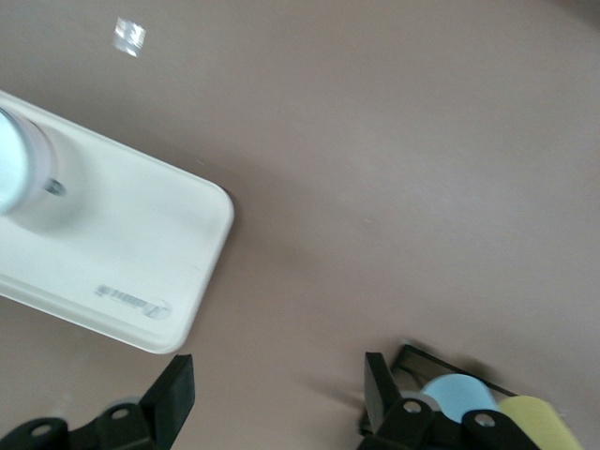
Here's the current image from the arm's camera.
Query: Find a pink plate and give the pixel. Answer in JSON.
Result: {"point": null}
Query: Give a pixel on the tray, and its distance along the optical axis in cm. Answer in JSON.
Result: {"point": [112, 254], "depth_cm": 42.0}
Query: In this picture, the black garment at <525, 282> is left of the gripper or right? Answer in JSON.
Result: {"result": null}
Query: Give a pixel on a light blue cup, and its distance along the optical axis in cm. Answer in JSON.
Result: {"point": [464, 394], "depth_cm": 35.8}
